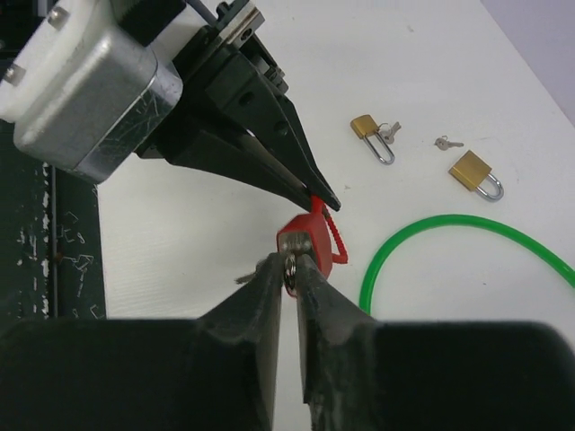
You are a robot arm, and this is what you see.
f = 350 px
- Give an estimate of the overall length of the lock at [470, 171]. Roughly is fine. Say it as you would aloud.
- seven centimetres
